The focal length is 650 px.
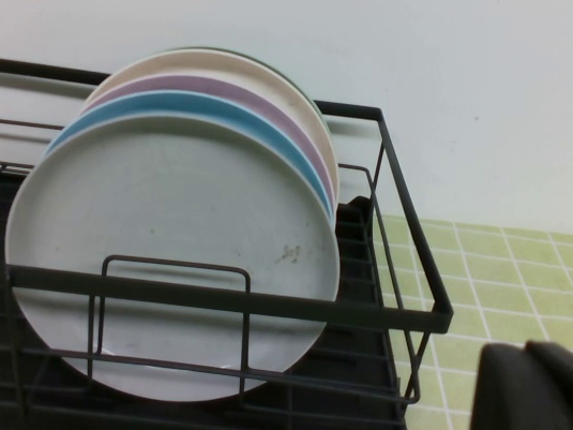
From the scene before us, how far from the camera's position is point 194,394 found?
414 millimetres

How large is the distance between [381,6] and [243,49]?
4.77 inches

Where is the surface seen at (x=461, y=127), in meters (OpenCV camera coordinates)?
(0.161, -0.081, 0.610)

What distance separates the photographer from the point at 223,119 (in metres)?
0.341

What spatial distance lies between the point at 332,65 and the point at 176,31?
0.139 metres

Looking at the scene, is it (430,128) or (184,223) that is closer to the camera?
(184,223)

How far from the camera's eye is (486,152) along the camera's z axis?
625 mm

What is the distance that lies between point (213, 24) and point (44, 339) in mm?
296

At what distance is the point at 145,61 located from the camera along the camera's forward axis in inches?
15.75

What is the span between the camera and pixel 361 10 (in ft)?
1.787

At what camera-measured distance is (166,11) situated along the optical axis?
1.785 feet

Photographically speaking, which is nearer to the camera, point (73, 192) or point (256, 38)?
point (73, 192)

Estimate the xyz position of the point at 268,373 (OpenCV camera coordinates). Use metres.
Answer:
(-0.010, 0.085, 0.350)

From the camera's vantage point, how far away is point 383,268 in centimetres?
57.3

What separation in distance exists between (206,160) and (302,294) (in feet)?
0.332

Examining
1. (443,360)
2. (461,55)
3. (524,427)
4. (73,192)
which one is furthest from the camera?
(461,55)

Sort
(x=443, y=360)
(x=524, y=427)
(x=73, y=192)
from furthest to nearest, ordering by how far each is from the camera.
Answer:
(x=443, y=360) > (x=73, y=192) > (x=524, y=427)

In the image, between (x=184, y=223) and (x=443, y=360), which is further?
(x=443, y=360)

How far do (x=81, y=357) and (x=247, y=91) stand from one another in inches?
6.85

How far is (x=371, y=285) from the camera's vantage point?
20.59 inches

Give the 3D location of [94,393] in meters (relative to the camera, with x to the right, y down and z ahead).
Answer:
(-0.120, 0.111, 0.405)

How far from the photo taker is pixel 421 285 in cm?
56.9

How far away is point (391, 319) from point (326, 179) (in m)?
0.108
